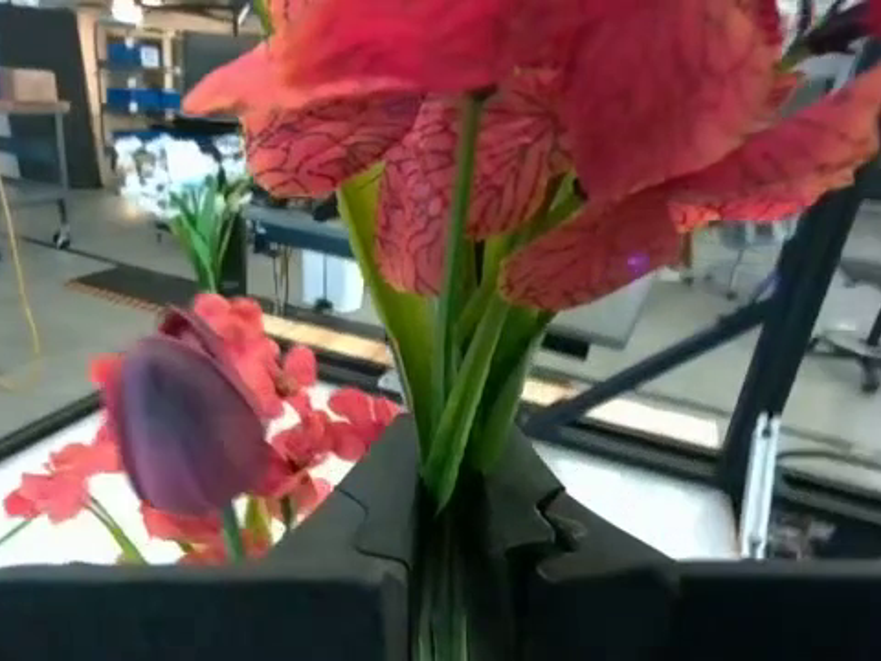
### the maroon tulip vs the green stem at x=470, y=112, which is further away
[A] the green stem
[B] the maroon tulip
B

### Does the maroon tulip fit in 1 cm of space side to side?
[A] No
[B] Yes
A

